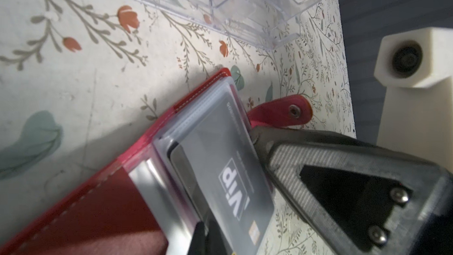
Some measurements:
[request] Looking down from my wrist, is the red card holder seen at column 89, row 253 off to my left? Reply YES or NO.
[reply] YES
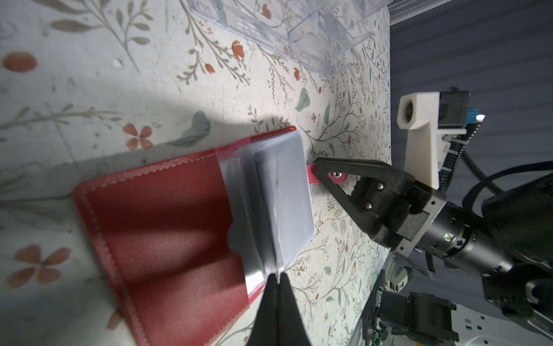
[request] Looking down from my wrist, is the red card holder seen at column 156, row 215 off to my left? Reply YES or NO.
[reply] YES
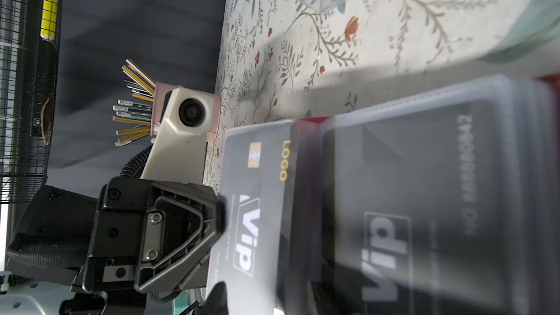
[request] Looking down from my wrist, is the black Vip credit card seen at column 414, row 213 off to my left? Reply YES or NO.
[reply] NO
